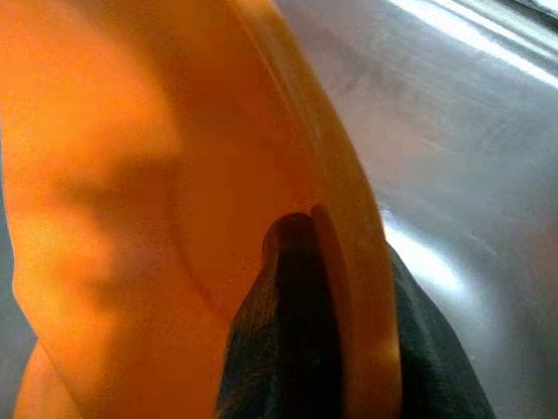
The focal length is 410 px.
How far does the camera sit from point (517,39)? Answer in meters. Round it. The camera is 0.26 meters from point (517,39).
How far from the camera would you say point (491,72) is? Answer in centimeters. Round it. The depth is 25 centimeters.
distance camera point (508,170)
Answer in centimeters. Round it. It's about 28 centimeters away.
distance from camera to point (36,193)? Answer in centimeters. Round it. 16 centimeters, roughly.
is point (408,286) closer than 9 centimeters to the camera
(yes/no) Yes.
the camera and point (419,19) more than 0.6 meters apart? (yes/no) No.
